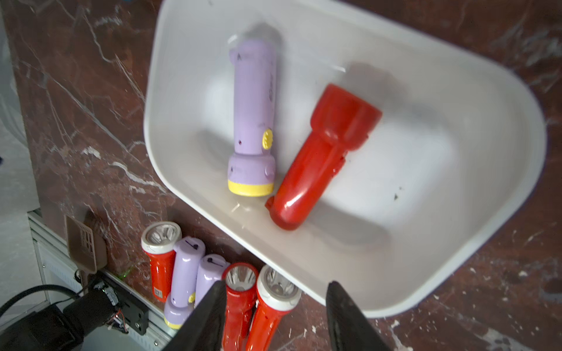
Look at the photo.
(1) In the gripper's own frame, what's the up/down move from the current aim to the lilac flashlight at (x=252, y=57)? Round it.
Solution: Up by 4 inches
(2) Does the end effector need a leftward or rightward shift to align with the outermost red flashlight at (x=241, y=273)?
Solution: Left
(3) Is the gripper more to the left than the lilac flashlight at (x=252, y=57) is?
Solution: No
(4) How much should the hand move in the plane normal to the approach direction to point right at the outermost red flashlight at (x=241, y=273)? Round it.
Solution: Left by 2 inches, down by 5 inches
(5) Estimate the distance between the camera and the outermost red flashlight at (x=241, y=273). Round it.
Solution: Approx. 9 inches
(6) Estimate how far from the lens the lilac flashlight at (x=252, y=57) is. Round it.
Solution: Approx. 6 inches
